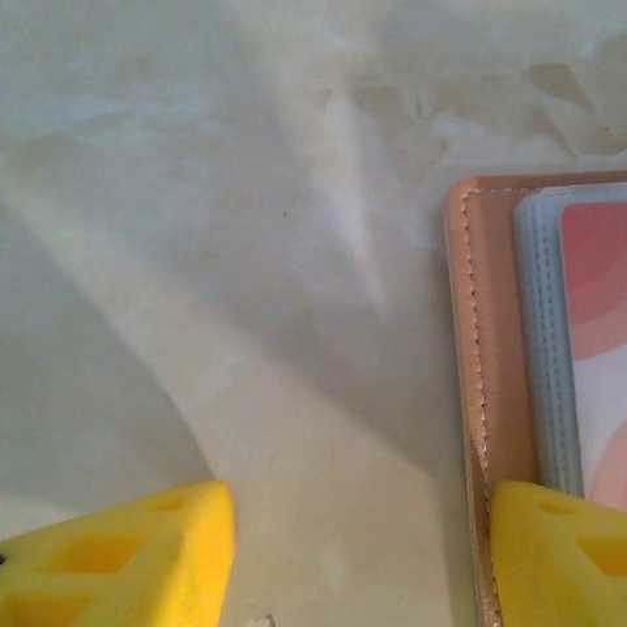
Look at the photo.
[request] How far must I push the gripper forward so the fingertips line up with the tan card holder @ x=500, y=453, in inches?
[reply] 0.2in
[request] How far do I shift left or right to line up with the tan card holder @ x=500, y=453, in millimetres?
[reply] 26mm right
